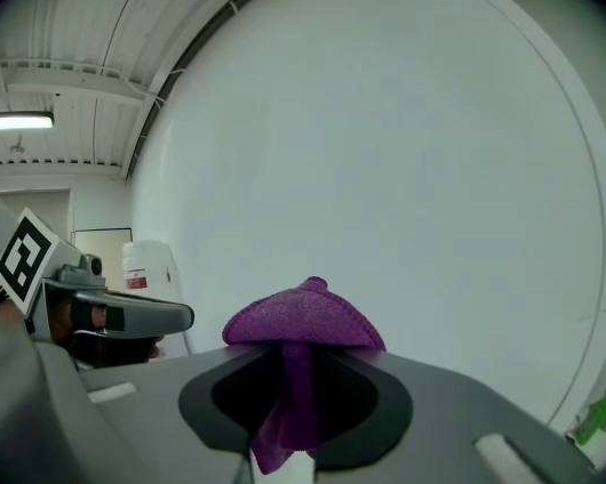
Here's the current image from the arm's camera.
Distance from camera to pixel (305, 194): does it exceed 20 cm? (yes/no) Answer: yes
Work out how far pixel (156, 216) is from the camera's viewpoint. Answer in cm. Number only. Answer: 103.0
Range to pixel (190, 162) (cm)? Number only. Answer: 68.0
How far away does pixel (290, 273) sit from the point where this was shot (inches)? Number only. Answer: 15.0
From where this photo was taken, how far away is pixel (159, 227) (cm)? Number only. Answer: 97.8
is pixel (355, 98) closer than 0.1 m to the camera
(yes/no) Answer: no
